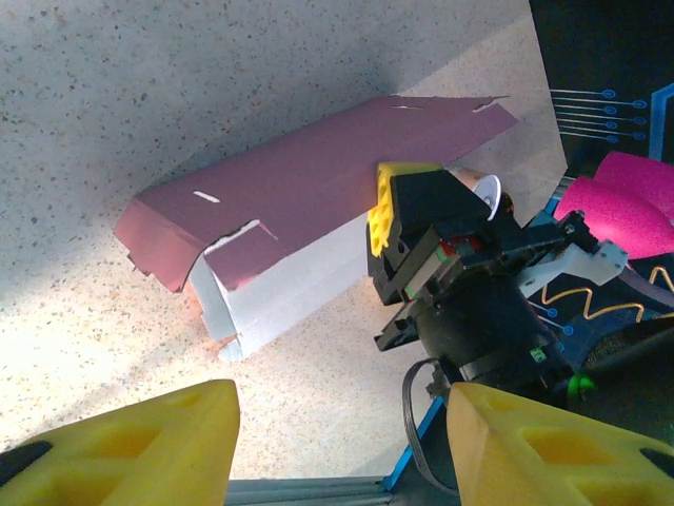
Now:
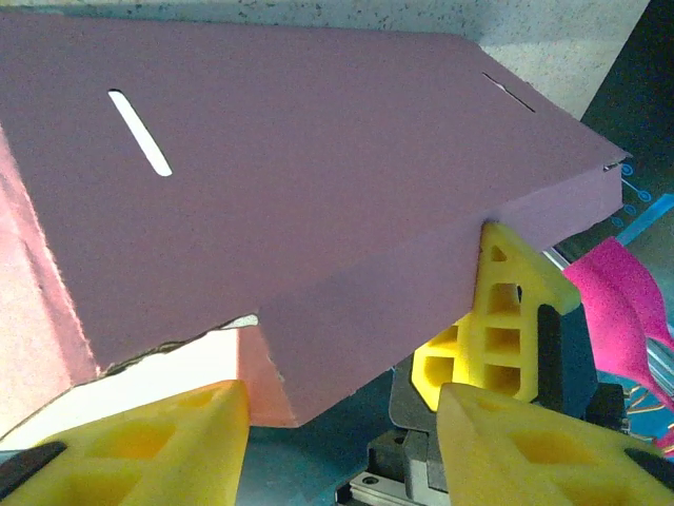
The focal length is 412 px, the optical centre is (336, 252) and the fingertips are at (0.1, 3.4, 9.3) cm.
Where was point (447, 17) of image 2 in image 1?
[362, 91]
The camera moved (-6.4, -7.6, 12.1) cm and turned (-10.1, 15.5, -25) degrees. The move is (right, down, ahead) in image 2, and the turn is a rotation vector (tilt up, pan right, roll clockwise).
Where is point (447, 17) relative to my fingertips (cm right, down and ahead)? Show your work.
Same point in image 1: (362, 91)
Lens distortion: small
Without the rotation = (362, 91) rotated by (10.1, -15.5, 25) degrees = (339, 7)
Parallax in x = 339 − 447 = -108 px
Pixels from centre = 339 − 336 = 3 px
Depth = (focal length × move right − pixels from centre × move ahead) ÷ parallax = (412 × (-6.4) − 3 × 12.1) ÷ (-108) = (-2636.8 − 36.3) ÷ (-108) = -2673.1 ÷ (-108) = 24.8 cm
Right of the camera ≈ 6.7 cm
Down from the camera ≈ -14.3 cm
From the fingertips = (right, down, depth) − fingertips = (6.7, -14.3, 24.8) − (0.1, 3.4, 9.3) = (6.6, -17.7, 15.5) cm
Between the fingers? no
